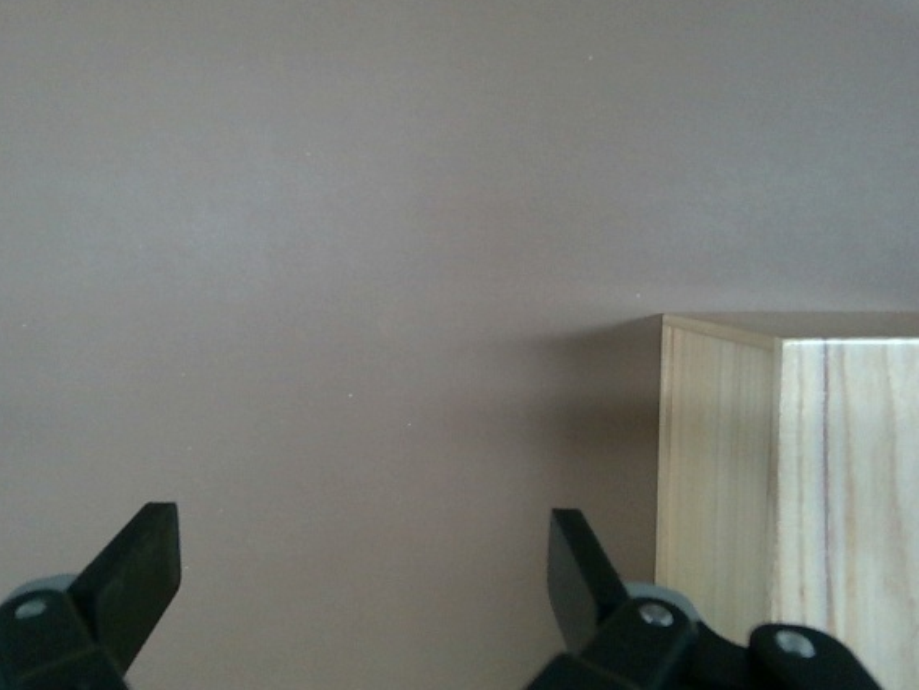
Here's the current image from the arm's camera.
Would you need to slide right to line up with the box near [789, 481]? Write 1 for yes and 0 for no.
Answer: 1
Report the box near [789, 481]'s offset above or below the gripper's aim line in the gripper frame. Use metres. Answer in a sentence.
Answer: It's 0.074 metres down in the gripper's frame.
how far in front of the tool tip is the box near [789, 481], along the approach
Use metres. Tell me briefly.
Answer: Roughly 0.243 metres.
